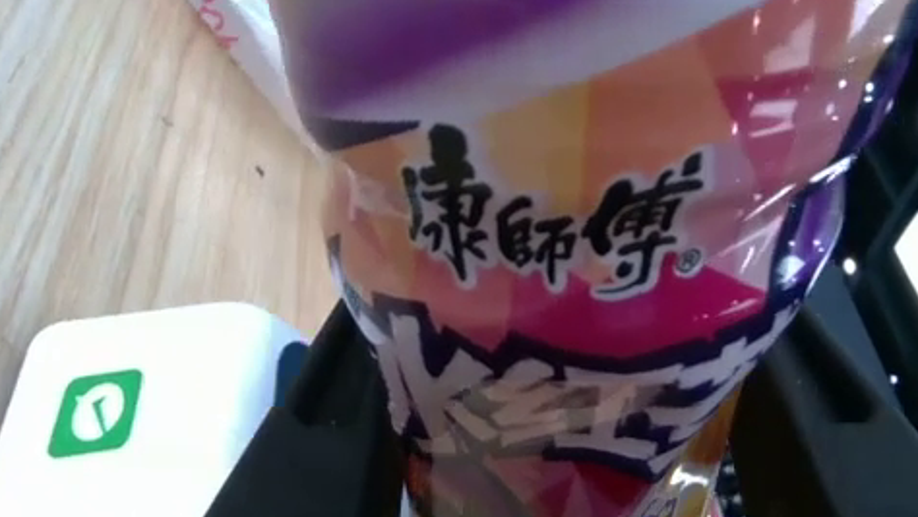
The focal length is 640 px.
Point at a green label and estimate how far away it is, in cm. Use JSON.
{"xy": [93, 425], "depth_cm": 12.3}
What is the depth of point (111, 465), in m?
0.12
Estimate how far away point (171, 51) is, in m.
0.24
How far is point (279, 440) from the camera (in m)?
0.08
